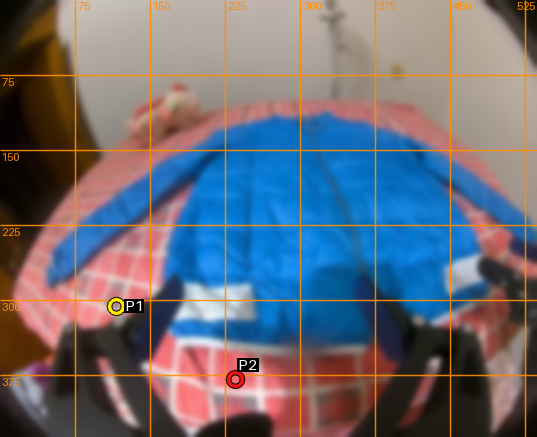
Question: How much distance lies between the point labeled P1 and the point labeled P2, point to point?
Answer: 187 mm

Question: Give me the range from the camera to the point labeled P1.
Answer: 205 mm

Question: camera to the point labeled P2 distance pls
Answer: 149 mm

